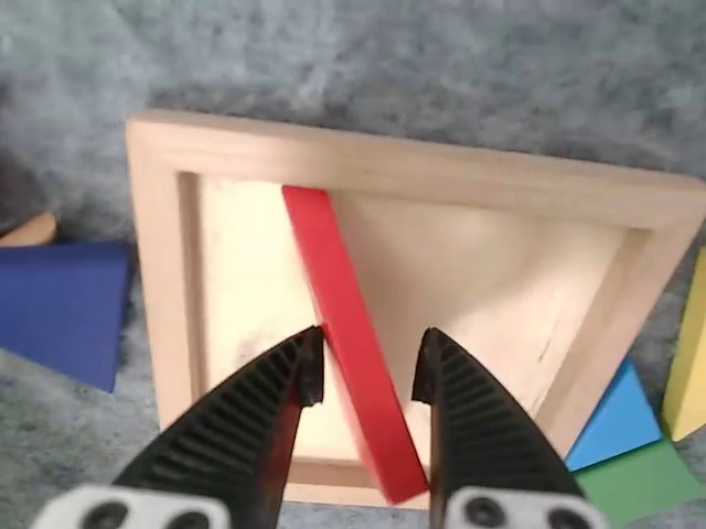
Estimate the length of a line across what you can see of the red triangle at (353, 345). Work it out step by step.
Actual span ≈ 6.9 cm
Edge pixels: (299, 187), (406, 500)
Apparent span = sqrt((406 - 299)^2 + (500 - 187)^2) = 331 px
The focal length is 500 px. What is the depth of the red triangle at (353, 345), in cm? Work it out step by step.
Depth = focal length * actual span / apparent span = 500 * 6.9 / 331 = 10.4 cm
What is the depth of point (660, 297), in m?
0.135
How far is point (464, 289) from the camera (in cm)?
13.0
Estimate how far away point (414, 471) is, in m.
0.102
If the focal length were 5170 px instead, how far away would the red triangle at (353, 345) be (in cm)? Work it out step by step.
Depth = focal length * actual span / apparent span = 5170 * 6.9 / 331 = 107.8 cm
